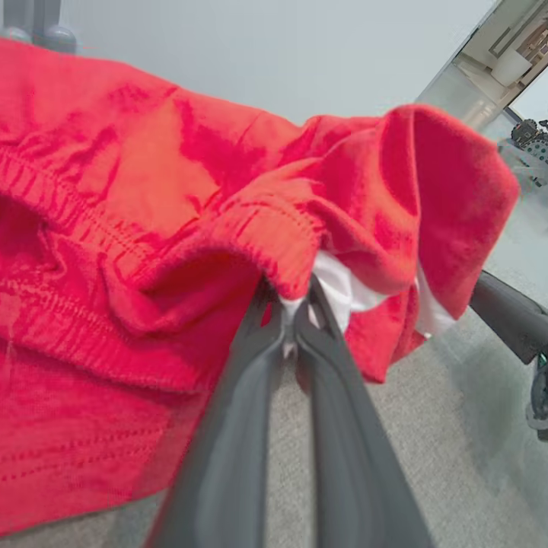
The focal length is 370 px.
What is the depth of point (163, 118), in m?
0.158
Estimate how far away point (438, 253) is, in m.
0.146
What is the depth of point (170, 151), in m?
0.157
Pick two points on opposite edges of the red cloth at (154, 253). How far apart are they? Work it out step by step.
Real size ~ 15.9 cm
Edge pixels: (154, 78), (154, 491)
Apparent size = 491 - 78 = 413 px
